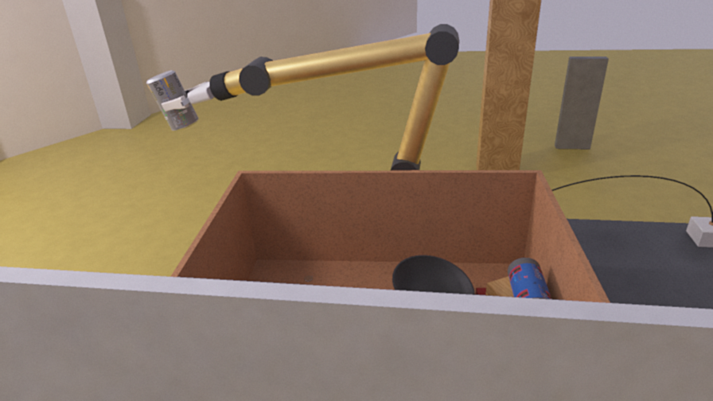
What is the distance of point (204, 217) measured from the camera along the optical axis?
249.8 cm

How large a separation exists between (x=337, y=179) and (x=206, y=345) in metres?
0.596

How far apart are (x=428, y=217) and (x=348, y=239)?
17.8cm

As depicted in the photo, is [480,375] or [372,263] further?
[372,263]

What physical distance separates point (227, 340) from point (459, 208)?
26.37 inches

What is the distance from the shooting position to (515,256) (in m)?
1.062

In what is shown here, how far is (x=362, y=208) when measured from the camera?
1.034 m

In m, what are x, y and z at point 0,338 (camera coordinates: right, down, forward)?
(-0.340, 0.132, 0.480)

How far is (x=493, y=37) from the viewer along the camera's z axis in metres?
2.363

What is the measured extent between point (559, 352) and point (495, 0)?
220.5 cm

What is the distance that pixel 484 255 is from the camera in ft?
3.503

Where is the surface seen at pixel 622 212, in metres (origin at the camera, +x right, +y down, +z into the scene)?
(1.252, 0.058, 2.367)

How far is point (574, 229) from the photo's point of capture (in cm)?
117.8

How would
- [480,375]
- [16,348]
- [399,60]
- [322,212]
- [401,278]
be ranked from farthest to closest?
[322,212]
[399,60]
[401,278]
[16,348]
[480,375]

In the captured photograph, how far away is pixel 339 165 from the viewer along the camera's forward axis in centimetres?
295.1

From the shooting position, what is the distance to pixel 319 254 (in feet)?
3.617

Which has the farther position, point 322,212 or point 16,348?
point 322,212

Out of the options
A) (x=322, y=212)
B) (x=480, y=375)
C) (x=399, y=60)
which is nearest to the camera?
(x=480, y=375)

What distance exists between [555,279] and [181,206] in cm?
215.9

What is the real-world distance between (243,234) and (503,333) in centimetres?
72.8

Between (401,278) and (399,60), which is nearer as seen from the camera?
(401,278)

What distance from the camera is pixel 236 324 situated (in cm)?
42.4

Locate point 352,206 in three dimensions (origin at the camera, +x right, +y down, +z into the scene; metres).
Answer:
(-0.009, 0.012, 1.034)
